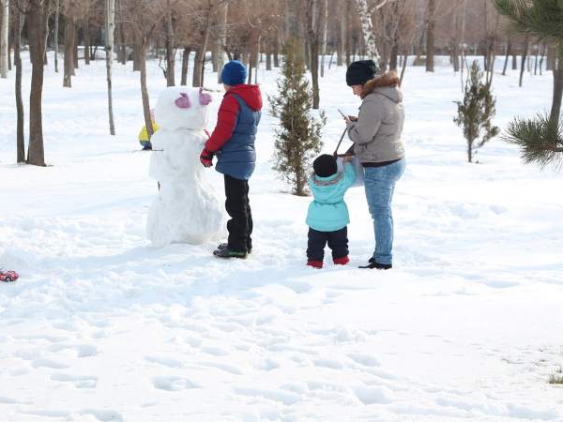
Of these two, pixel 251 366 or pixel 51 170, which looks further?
pixel 51 170

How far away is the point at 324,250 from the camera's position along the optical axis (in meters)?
6.34

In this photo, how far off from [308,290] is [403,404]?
82.1 inches

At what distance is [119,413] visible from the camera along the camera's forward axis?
3.39 m

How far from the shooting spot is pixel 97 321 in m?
4.79

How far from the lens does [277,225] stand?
790cm

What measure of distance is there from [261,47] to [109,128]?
72.7 feet

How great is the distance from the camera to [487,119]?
17.0 m

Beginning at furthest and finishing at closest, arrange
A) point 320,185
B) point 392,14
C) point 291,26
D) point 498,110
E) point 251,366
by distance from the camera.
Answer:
point 291,26
point 498,110
point 392,14
point 320,185
point 251,366

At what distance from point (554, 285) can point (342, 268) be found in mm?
1694

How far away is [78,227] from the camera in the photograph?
7634 millimetres

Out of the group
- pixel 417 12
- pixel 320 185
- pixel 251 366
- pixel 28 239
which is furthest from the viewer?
pixel 417 12

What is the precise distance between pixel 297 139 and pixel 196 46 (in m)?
20.4

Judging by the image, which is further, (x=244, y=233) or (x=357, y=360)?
(x=244, y=233)

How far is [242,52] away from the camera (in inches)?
1266

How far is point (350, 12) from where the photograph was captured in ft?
141

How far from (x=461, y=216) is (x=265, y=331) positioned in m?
5.25

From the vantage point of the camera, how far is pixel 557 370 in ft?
13.0

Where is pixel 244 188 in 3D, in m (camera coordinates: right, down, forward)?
(-0.32, -0.19, 6.19)

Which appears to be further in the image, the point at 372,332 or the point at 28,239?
the point at 28,239

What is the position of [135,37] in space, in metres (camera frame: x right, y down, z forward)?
(-7.31, -8.67, 36.03)

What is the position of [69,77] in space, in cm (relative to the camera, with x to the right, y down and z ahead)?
(-855, -540, 2901)

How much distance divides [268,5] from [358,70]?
25.3 m
